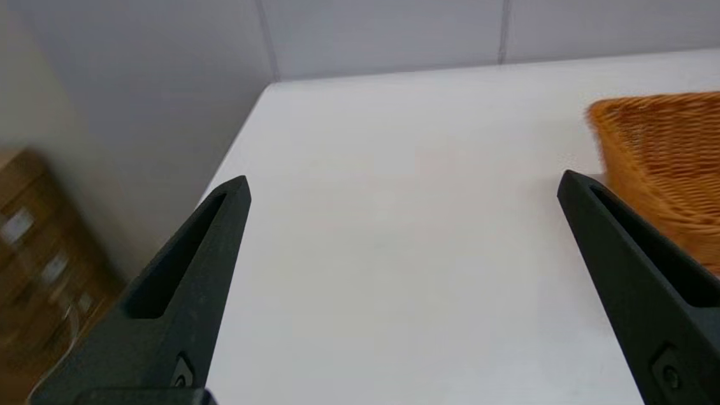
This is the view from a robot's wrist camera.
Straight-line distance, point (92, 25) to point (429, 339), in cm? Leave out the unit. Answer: 76.5
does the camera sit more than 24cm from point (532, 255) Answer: Yes
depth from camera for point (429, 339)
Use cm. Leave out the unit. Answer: 31.8
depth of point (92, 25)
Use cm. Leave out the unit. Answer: 71.8
